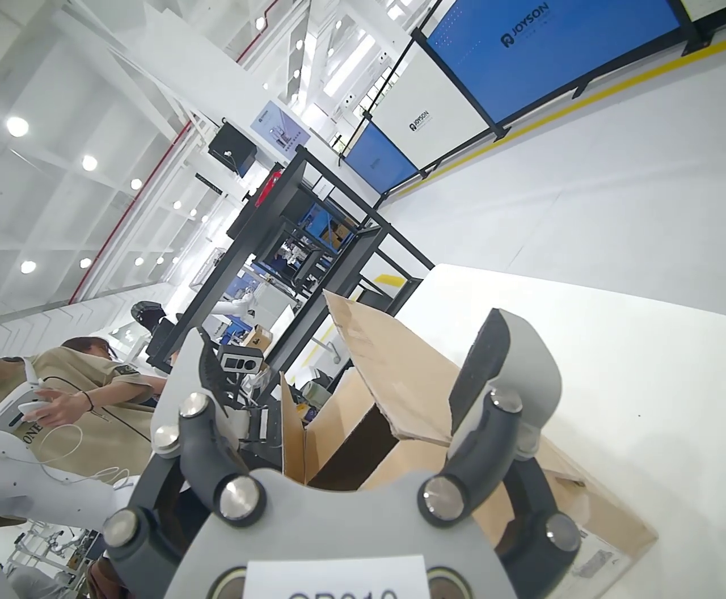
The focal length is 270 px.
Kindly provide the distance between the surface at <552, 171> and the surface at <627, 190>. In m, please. Somewhere around 0.566 metres.
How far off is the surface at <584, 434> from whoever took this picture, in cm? I'd say 27.1 centimetres.
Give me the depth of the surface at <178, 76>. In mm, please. Depth: 3216 millimetres.
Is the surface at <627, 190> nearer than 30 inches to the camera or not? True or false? False.
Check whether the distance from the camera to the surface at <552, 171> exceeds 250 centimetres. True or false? False.
